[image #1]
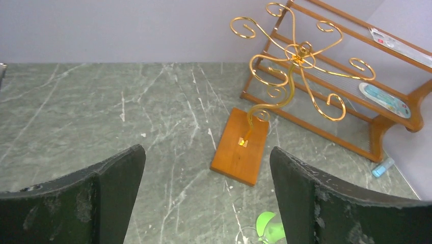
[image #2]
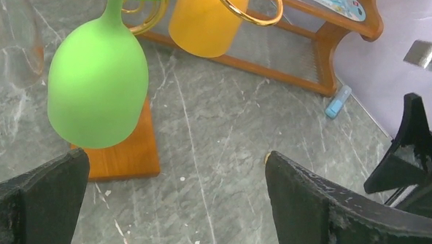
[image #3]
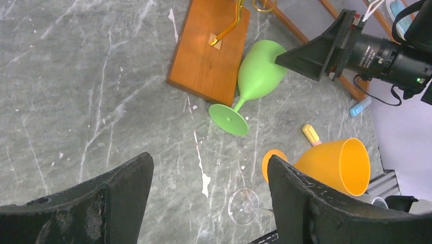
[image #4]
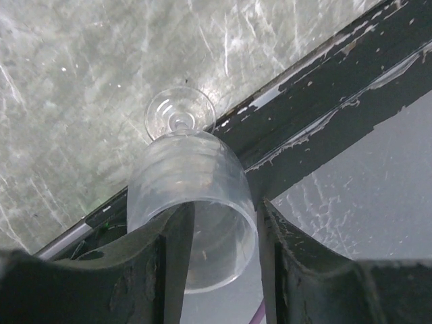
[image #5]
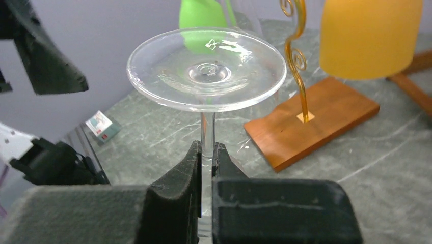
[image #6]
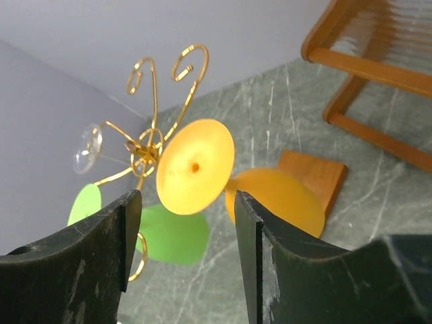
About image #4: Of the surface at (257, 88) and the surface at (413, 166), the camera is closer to the surface at (257, 88).
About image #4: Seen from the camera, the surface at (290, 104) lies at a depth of 0.298 m.
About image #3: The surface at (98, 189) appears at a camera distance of 0.086 m.
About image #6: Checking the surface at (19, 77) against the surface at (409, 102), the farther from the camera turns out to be the surface at (19, 77).
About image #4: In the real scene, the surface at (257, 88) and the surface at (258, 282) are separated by 0.282 m, point to point.
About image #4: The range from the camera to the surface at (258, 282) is 0.419 m.
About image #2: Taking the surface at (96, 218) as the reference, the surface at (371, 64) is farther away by 0.355 m.
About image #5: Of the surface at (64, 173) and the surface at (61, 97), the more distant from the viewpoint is the surface at (61, 97).
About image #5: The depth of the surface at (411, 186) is 0.294 m.
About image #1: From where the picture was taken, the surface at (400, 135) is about 0.749 m away.
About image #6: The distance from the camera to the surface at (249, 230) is 0.106 m.
